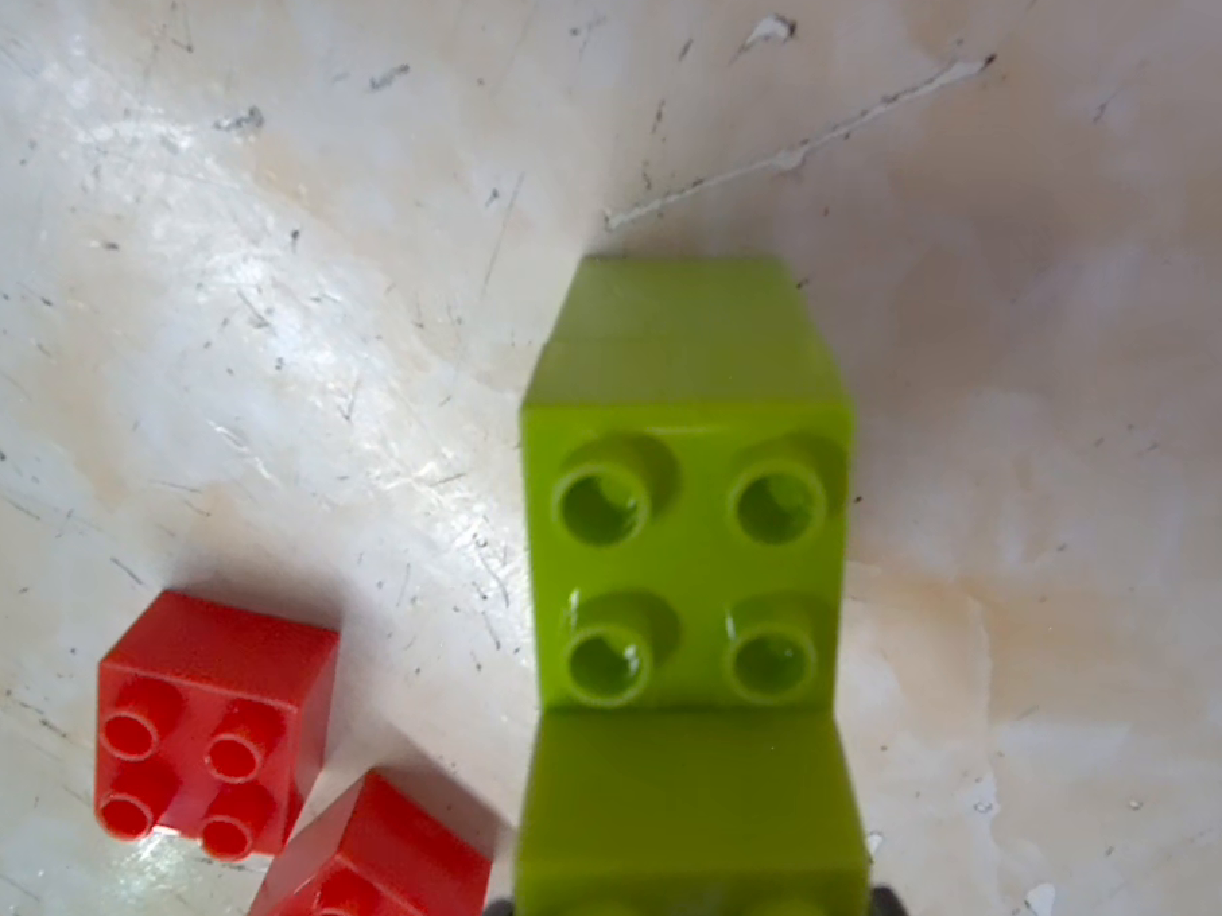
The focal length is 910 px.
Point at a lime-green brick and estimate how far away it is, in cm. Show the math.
Location: (686, 414)
Edge pixels: (526, 483), (848, 483)
Apparent span = 848 - 526 = 322 px
True span ≈ 3.1 cm
Distance from the camera = focal length × true span / apparent span = 910 × 3.1 / 322 = 8.8 cm
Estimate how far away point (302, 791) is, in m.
0.159
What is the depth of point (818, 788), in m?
0.086
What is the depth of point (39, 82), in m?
0.127
